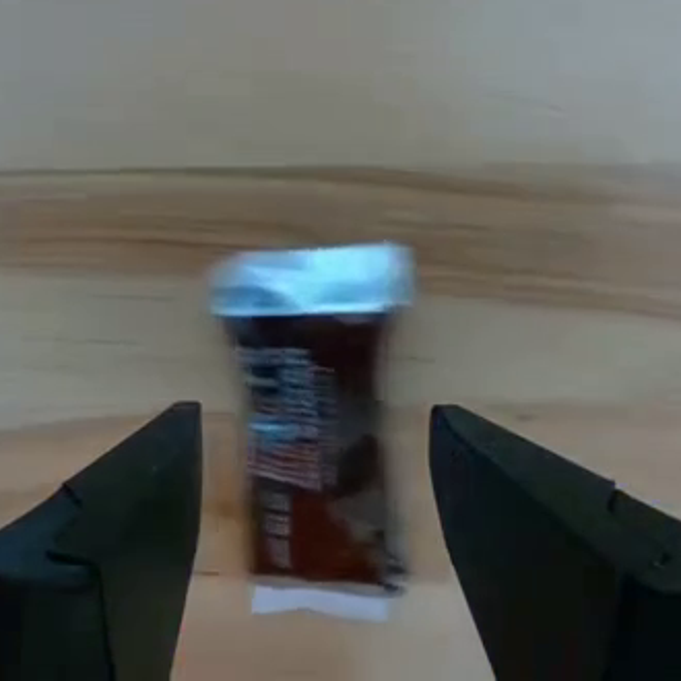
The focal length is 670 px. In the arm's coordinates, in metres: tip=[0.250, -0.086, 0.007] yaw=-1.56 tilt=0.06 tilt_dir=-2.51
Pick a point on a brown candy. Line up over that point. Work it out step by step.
Brown candy: at (308, 436)
Where the gripper would land: (315, 411)
Gap right in the image ≈ -0.001 m
Gap up in the image ≈ -0.005 m
Image right, in the arm's axes = (cos(yaw), sin(yaw)) = (cos(-1.56), sin(-1.56)) = (0.011, -1.000)
Image up, in the arm's axes = (-sin(yaw), cos(yaw)) = (1.000, 0.011)
Move = gap right × image right + gap up × image up = -0.001 × (0.011, -1.000) + (-0.005) × (1.000, 0.011) = (-0.005, 0.001) m
Target = tip + move = (0.250, -0.086) + (-0.005, 0.001) = (0.245, -0.085) m
Distance to move = √((-0.005)² + 0.001²) = 0.005 m
Lined up already (within 0.02 m)? 0.005 < 0.02, so yes
